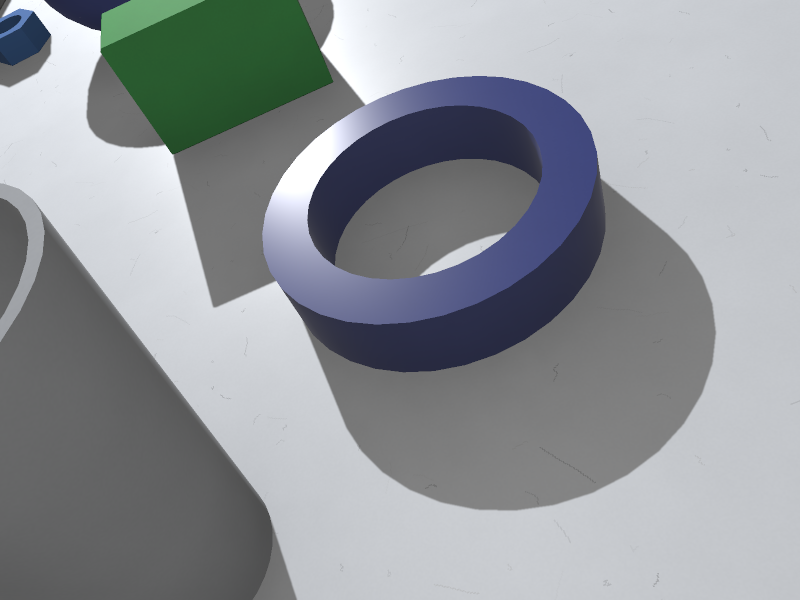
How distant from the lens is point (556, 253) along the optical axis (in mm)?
198

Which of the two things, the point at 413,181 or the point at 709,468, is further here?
the point at 413,181

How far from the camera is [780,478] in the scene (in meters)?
0.167

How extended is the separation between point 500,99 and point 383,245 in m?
0.062

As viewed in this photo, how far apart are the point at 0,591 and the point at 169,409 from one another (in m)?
0.043

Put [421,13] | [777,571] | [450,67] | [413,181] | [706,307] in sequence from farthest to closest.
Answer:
[421,13]
[450,67]
[413,181]
[706,307]
[777,571]

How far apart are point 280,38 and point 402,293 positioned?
0.157 meters

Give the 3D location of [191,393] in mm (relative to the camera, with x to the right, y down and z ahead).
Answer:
(-67, 30, 239)

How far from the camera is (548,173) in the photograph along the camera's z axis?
0.216 metres

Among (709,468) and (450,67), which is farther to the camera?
(450,67)

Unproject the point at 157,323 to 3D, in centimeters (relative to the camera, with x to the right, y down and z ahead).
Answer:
(-8.7, 0.8, 26.5)

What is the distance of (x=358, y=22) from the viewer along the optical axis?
14.01 inches

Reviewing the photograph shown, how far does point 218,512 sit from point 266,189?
6.20 inches

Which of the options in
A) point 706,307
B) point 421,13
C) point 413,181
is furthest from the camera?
point 421,13

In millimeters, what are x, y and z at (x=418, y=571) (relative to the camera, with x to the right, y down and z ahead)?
(4, 66, 180)

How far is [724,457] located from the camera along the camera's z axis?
0.570ft

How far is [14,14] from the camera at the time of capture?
1.514 feet

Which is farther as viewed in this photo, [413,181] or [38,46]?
[38,46]

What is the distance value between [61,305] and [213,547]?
0.073 m

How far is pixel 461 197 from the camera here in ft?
0.844

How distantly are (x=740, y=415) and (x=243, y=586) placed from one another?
128 millimetres

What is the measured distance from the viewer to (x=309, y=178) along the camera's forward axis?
0.822 feet

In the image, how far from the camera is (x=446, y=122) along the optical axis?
258 millimetres
